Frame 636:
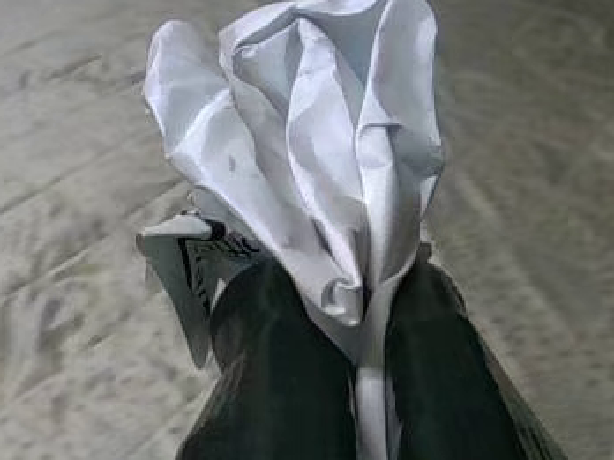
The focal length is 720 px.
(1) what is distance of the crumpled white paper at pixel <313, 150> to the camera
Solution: 92 millimeters
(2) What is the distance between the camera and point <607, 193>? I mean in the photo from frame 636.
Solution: 718 millimeters
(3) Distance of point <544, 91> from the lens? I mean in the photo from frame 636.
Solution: 878 millimeters
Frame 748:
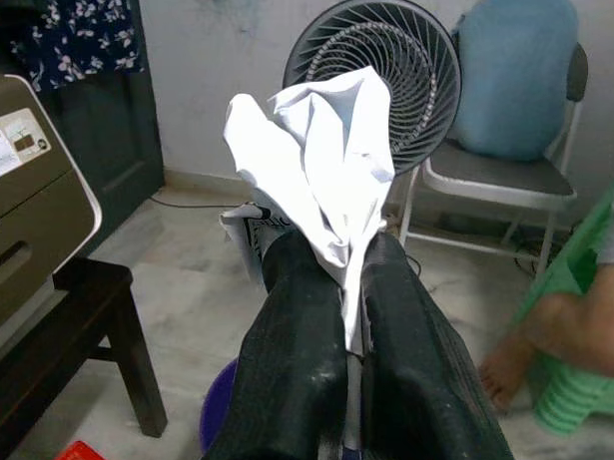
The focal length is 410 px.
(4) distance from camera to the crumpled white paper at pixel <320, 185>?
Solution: 79 millimeters
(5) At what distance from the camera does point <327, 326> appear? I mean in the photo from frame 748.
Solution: 61 millimeters
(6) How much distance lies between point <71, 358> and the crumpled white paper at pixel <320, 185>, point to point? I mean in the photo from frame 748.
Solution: 564 millimeters
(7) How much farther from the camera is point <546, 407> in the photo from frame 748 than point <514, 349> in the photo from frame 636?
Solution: 321 millimeters
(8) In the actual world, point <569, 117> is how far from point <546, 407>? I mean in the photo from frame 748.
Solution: 767 millimeters
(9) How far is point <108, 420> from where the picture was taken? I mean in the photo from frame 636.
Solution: 483 millimeters
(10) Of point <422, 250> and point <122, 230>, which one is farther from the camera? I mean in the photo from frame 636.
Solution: point <122, 230>
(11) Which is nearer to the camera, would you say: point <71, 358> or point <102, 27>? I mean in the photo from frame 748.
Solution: point <71, 358>
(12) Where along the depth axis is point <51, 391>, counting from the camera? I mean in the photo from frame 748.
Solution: 496 millimeters
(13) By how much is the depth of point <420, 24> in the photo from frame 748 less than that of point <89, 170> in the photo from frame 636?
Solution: 163 millimeters
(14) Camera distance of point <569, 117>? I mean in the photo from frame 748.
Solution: 1128 millimeters
